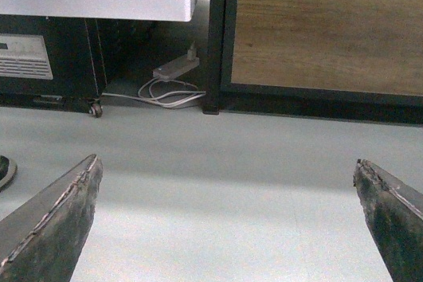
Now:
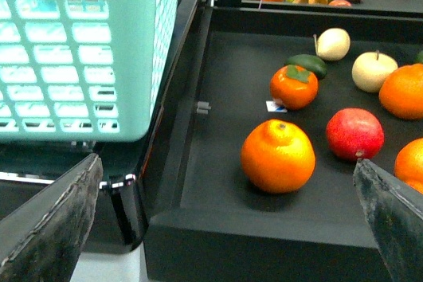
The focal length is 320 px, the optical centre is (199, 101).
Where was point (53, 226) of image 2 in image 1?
on the gripper
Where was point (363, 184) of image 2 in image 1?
on the gripper
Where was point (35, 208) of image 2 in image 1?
on the gripper
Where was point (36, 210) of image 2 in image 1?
on the gripper
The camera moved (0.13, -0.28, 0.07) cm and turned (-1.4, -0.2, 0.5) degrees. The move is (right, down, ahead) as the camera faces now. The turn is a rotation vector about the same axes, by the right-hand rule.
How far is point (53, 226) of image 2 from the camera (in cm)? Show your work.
In image 1: it moves with the camera, so can't triangulate
Estimated depth ~ 7.4 cm
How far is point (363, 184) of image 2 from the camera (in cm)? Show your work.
In image 1: it moves with the camera, so can't triangulate
Estimated depth ~ 9.5 cm
